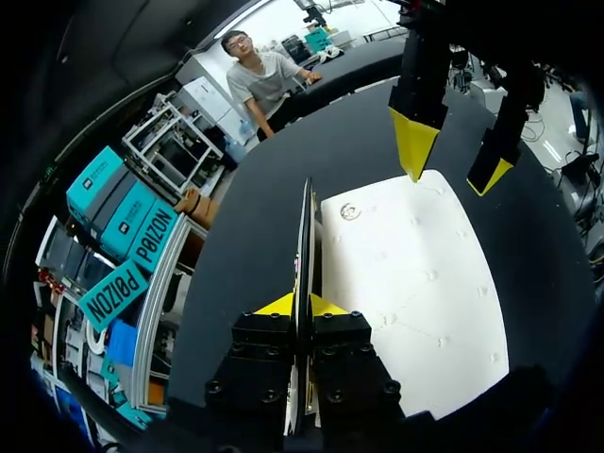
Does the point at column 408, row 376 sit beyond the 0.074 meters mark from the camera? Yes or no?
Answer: Yes
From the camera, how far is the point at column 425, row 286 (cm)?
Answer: 14.7 centimeters
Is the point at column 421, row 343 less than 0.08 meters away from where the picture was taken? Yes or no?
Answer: No
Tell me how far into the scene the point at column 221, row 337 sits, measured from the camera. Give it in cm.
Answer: 25.9 centimeters
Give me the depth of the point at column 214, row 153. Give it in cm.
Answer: 330.2 centimeters
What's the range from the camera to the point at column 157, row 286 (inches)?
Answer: 25.9 inches
